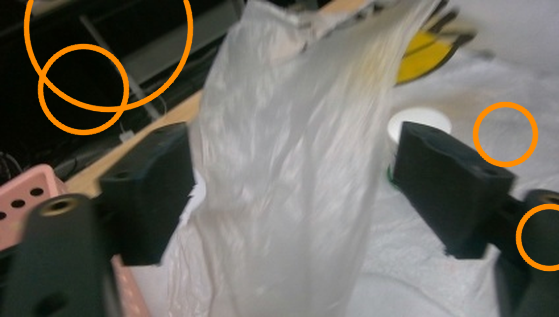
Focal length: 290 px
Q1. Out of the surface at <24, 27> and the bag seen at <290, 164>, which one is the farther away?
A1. The surface at <24, 27>.

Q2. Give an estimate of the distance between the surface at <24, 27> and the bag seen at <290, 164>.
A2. Around 89.2 cm.

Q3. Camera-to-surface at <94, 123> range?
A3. Around 154.9 cm.

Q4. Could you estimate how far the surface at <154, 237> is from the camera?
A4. Around 7.8 cm.

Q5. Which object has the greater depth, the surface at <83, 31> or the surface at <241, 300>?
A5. The surface at <83, 31>.

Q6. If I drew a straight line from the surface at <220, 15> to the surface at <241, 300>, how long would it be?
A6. Around 172.0 cm.

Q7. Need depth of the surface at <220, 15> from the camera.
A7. Around 162.3 cm.

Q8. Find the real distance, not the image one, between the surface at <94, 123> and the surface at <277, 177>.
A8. Around 165.5 cm.

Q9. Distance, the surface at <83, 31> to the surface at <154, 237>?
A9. Around 154.0 cm.

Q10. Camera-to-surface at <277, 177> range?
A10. Around 25.5 cm.

